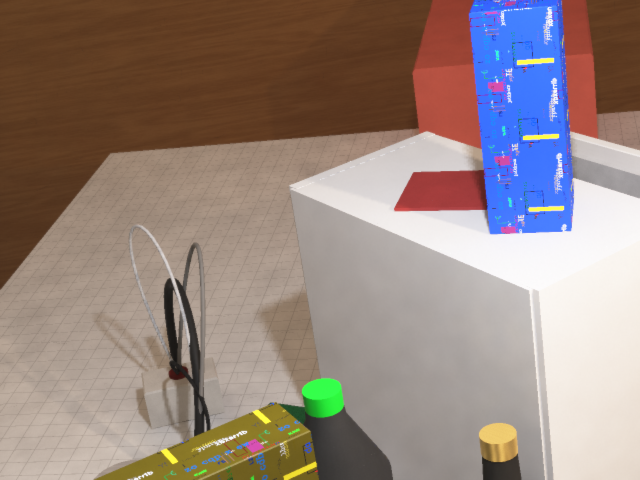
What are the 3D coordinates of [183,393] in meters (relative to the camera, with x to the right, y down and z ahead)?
(-0.163, 0.184, 1.524)

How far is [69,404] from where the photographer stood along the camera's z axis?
5.308 ft

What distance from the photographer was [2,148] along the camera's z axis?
3439 mm

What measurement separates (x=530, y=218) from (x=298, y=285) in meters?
0.78

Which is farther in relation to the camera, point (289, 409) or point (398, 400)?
point (289, 409)

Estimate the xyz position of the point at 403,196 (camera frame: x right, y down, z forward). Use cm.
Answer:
(7.9, -4.1, 120.4)

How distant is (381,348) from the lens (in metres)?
1.23

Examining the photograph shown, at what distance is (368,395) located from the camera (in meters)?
1.29

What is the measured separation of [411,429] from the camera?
48.77 inches

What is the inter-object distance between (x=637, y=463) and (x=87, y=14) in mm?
2474

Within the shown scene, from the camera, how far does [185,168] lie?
2339 millimetres

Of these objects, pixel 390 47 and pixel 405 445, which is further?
pixel 390 47

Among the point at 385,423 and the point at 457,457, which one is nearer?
the point at 457,457

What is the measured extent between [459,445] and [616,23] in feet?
8.11

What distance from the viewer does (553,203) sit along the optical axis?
3.553 ft

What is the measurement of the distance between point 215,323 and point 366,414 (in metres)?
0.50

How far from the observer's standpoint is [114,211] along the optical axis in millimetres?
2195

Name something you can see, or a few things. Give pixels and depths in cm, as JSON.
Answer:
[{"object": "box", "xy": [523, 114], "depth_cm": 105.4}]
